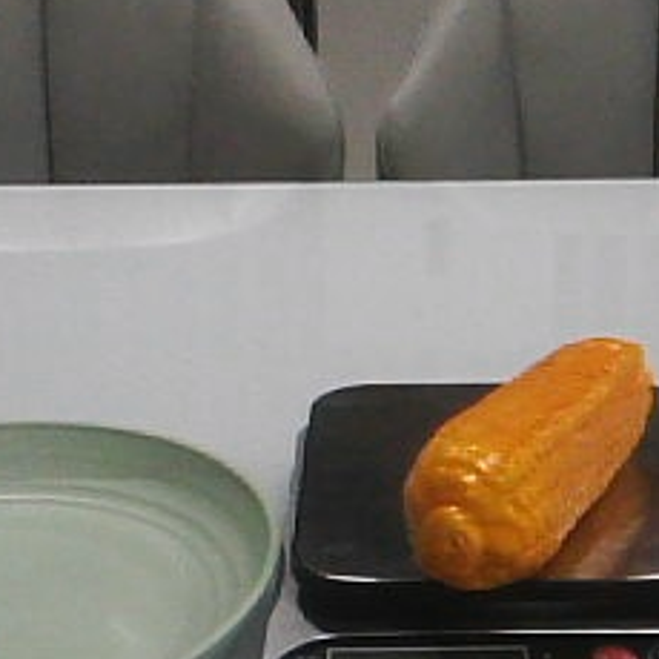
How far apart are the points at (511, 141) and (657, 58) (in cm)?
15.5
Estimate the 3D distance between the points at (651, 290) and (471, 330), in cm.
11.1
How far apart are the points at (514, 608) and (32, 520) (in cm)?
19.0
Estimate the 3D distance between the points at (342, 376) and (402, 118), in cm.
53.0
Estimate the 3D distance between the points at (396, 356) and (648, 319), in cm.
13.3
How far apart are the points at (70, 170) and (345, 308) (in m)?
0.571
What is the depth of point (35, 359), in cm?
66.9
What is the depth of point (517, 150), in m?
1.197
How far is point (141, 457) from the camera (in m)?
0.498
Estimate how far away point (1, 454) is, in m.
0.506
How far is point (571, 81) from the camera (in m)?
1.202
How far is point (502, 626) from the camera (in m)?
0.397
